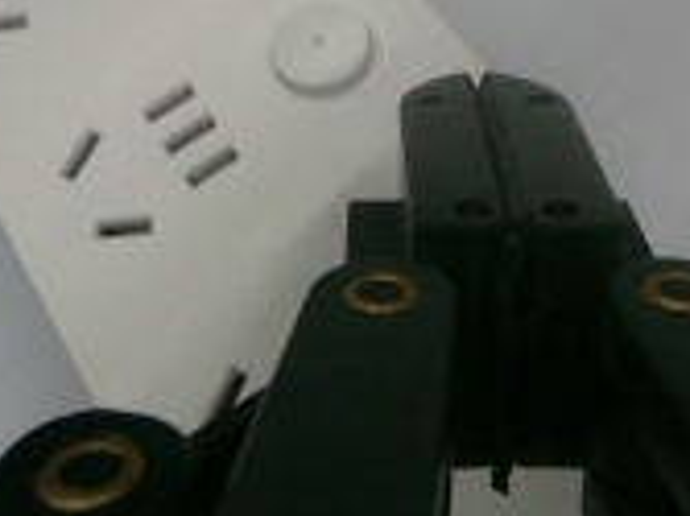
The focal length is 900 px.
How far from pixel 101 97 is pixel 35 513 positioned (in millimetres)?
81

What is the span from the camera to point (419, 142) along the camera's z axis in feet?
0.303

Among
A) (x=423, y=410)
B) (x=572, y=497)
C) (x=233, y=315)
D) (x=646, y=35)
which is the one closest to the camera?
(x=423, y=410)

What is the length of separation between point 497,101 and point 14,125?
0.072 metres

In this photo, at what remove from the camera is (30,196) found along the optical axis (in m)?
0.126

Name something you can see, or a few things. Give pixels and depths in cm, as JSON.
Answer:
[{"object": "power strip", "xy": [97, 26], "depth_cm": 13.4}]

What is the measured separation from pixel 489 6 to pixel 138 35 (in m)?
0.064

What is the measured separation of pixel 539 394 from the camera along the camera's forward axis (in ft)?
0.276

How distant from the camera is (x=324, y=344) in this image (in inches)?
2.76

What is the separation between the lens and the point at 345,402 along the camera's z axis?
0.064 metres

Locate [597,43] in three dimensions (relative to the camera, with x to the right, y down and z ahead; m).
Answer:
(0.045, -0.038, 0.153)

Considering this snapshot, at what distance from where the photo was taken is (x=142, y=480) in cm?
6.3

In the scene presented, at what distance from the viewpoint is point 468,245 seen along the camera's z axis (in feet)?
0.265

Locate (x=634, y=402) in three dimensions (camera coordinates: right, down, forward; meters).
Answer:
(0.023, 0.011, 0.069)

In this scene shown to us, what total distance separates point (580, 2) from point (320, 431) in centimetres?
11.9

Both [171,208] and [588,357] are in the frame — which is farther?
[171,208]

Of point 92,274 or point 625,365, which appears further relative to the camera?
point 92,274

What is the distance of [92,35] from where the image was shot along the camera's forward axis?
0.439 ft
